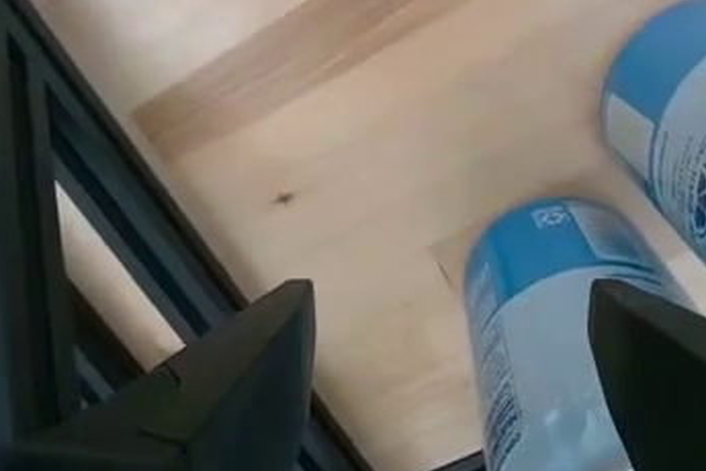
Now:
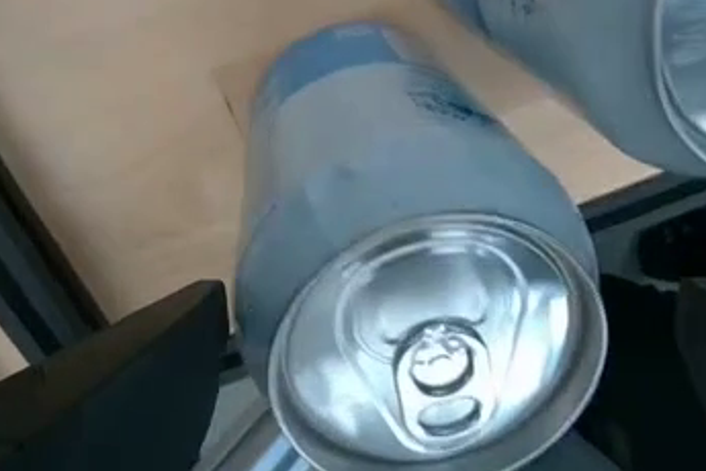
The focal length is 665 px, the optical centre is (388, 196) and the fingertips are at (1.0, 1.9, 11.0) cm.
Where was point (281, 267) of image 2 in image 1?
out of view
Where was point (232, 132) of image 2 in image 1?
[448, 293]
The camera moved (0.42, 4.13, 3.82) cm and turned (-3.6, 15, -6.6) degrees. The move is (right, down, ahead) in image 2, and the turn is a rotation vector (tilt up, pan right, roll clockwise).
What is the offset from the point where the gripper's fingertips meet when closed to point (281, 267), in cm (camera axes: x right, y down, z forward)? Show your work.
In image 1: out of view, so can't triangulate
Estimated depth ~ 10.4 cm
Right of the camera = (x - centre x) * depth / focal length = (281 - 388) * 10.4 / 665 = -1.7 cm
Down from the camera = (y - centre y) * depth / focal length = (267 - 196) * 10.4 / 665 = 1.1 cm
From the fingertips = (right, down, depth) - fingertips = (-1.7, 1.1, 10.4) - (1.0, 1.9, 11.0) = (-2.7, -0.8, -0.6) cm
Between the fingers? maybe
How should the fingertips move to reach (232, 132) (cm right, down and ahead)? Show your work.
In image 1: (448, 293)
Lens distortion: small
With the camera's turn undone = (448, 293) rotated by (3.6, -15, 6.6) degrees = (264, 248)
Parallax in y = 248 - 132 = 116 px
Pixels from centre = 248 - 196 = 52 px
Depth = (focal length * move down - pixels from centre * move ahead) / parallax = (665 * 4.13 - 52 * 3.82) / 116 = (2746.45 - 198.64) / 116 = 2547.81 / 116 = 22.0 cm
Right of the camera = (x - centre x) * depth / focal length = (232 - 388) * 22.0 / 665 = -5.2 cm
Down from the camera = (y - centre y) * depth / focal length = (132 - 196) * 22.0 / 665 = -2.1 cm
From the fingertips = (right, down, depth) - fingertips = (-5.2, -2.1, 22.0) - (1.0, 1.9, 11.0) = (-6.2, -4.0, 11.0) cm
Between the fingers? no
